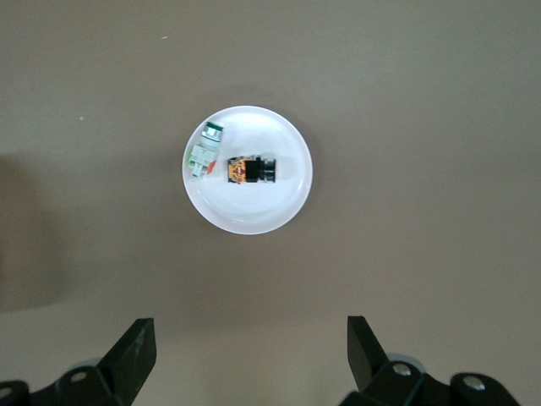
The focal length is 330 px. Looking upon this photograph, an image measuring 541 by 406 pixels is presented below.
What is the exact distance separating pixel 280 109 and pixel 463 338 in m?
0.479

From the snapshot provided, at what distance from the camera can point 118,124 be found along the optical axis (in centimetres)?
46.9

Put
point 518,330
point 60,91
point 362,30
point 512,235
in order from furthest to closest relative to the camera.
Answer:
point 518,330 > point 512,235 > point 60,91 > point 362,30

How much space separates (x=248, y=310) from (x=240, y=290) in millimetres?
40

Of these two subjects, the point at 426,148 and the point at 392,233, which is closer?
the point at 426,148

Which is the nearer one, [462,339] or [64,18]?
[64,18]

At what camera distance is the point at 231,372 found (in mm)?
576

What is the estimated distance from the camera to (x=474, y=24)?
41.8cm

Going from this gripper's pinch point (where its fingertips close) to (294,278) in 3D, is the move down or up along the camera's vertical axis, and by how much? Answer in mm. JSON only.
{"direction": "down", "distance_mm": 59}

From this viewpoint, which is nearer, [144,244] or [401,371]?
[401,371]

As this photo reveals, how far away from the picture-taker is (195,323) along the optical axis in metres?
0.551

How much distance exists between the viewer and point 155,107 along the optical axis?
46.1cm

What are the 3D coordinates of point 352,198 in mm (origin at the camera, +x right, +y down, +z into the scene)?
(118, -9, 484)

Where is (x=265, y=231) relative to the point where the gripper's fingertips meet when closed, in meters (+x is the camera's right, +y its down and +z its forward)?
(0.001, -0.019, 0.327)

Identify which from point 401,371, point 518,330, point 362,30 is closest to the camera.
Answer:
point 401,371

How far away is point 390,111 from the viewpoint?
450 mm

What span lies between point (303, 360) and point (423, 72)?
1.605ft

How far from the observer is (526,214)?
0.481 m

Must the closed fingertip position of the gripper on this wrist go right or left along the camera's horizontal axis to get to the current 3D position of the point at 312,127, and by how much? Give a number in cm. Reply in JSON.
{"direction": "right", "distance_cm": 6.7}

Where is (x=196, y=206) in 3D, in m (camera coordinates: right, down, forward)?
(-0.111, 0.004, 0.480)

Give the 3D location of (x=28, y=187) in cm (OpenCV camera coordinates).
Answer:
(-37.6, -2.6, 49.9)

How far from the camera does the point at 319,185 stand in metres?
0.481

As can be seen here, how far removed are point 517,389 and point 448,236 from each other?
0.321m

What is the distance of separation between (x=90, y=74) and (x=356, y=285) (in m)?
0.502

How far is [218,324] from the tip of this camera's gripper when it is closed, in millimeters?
420

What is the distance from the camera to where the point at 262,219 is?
493 mm

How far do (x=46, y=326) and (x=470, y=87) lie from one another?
2.526ft
